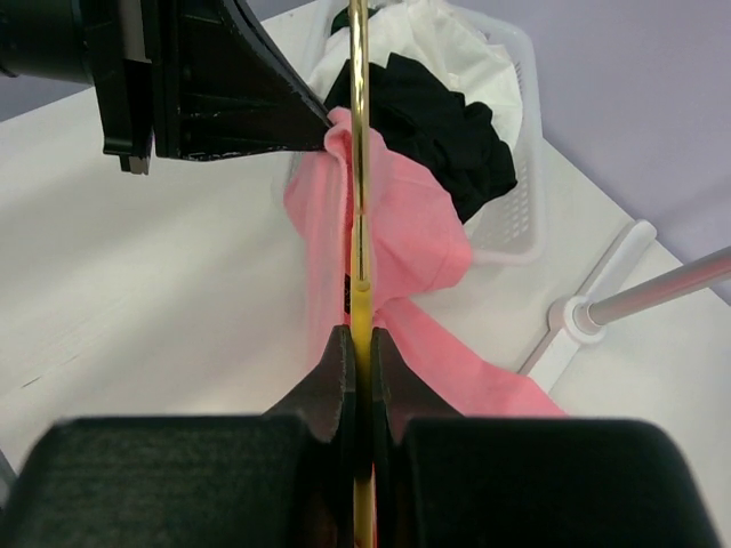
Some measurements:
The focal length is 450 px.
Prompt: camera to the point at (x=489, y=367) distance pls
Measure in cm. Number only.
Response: 46.1

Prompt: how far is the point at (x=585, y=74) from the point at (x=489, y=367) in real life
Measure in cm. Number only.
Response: 38.0

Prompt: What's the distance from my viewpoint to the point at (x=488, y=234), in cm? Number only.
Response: 50.3

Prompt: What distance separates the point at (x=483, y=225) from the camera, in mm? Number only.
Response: 512

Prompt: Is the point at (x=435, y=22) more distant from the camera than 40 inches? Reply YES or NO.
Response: NO

